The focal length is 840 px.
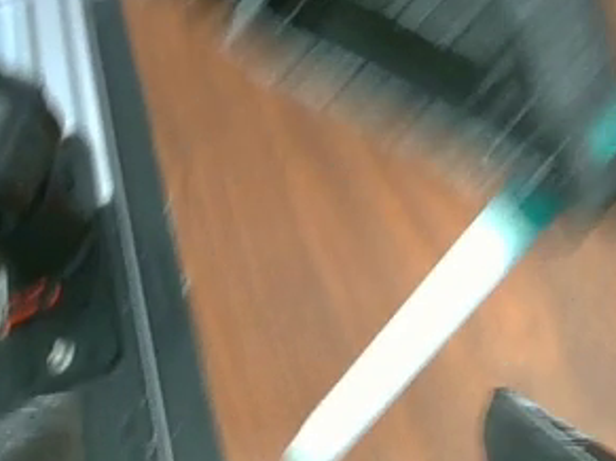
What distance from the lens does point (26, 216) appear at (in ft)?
1.549

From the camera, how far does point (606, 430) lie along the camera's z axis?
0.405 meters

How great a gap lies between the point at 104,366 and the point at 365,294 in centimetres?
16.1

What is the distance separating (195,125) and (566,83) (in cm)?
46.7

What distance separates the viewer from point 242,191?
1.809 ft

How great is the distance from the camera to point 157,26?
67.0 cm

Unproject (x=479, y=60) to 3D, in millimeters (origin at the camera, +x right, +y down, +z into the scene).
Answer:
(31, -31, 156)

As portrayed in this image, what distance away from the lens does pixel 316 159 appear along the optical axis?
551 millimetres

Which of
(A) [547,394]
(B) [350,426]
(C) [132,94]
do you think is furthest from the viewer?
(C) [132,94]

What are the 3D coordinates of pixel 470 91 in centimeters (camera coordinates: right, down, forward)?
(3.0, -2.5, 15.8)

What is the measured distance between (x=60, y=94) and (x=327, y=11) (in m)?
0.516

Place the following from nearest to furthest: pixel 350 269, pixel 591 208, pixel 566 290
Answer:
pixel 591 208
pixel 566 290
pixel 350 269

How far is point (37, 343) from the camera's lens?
51.3cm

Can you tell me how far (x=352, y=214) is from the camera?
518 millimetres

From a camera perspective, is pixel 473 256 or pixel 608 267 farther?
pixel 608 267

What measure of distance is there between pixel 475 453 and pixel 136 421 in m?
0.192

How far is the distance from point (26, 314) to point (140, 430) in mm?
120

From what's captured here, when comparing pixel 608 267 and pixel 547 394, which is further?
pixel 608 267

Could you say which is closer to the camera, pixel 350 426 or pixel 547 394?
pixel 350 426

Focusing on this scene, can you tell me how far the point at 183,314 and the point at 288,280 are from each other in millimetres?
69

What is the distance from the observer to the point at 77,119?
0.627 m

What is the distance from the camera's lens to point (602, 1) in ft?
0.540

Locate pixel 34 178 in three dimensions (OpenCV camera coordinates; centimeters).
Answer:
(-15.0, -2.8, 45.6)
